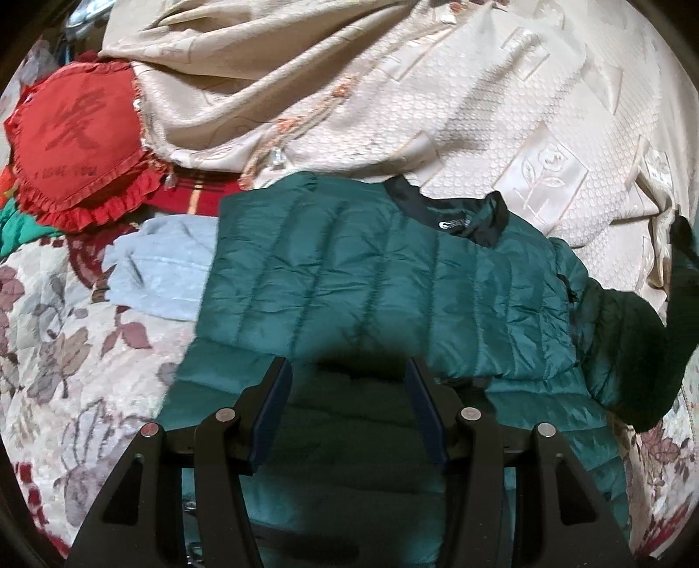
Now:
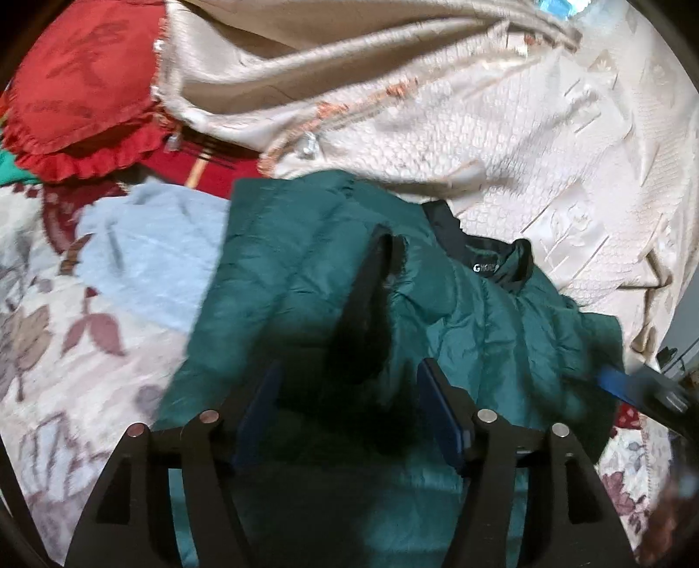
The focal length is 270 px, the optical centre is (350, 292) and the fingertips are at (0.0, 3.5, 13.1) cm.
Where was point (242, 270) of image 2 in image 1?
[228, 261]
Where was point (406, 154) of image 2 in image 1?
[358, 143]
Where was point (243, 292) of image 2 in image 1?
[232, 277]
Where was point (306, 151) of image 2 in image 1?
[276, 163]
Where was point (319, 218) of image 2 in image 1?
[285, 212]
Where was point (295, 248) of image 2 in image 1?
[267, 238]
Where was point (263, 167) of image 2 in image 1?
[243, 184]
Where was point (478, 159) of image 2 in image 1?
[423, 129]
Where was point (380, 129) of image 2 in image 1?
[335, 128]
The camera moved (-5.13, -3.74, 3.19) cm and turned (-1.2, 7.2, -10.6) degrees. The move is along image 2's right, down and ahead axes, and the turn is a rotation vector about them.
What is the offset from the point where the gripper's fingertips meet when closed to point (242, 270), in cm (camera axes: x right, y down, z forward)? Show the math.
Same point in image 1: (228, 261)
Lens distortion: too large to triangulate
Depth ≈ 17.0 cm
Right of the camera ≈ -7.2 cm
Down from the camera ≈ -1.5 cm
Offset = (right, down, depth) - fingertips = (-7.2, -1.5, 17.0) - (0.0, 3.5, 13.1) = (-7.2, -5.0, 3.9) cm
Between the fingers? no
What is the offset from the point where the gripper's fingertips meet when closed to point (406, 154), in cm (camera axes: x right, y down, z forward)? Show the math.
Same point in image 1: (358, 143)
Lens distortion: significant, but it mostly cancels in the depth
With the camera's turn undone = (358, 143) rotated by (1.2, -7.2, 10.6) degrees = (352, 137)
Disparity in x = 352 - 406 = -54 px
Pixels from centre = 352 - 350 = 2 px
Depth = (focal length × move right - pixels from centre × move ahead) / disparity = (270 × (-5.13) - 2 × 3.19) / (-54) = (-1385.1 - 6.38) / (-54) = -1391.48 / (-54) = 25.8 cm
Right of the camera ≈ 6.0 cm
Down from the camera ≈ -14.9 cm
Offset = (right, down, depth) - fingertips = (6.0, -14.9, 25.8) - (0.0, 3.5, 13.1) = (6.0, -18.4, 12.7) cm
Between the fingers? no
